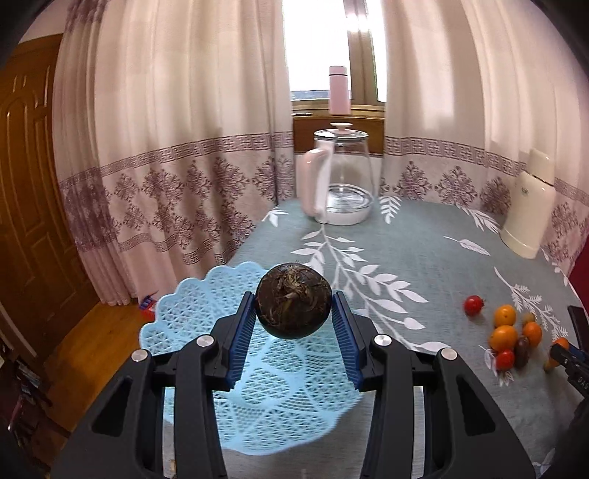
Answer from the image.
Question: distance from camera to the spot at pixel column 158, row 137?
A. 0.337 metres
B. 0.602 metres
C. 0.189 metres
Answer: B

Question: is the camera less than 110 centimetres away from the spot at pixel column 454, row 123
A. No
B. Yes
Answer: B

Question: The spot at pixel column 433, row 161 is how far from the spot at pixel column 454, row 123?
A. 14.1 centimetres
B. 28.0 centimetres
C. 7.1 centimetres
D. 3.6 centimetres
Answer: A

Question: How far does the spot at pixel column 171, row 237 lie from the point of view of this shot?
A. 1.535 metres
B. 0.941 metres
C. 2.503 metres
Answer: B

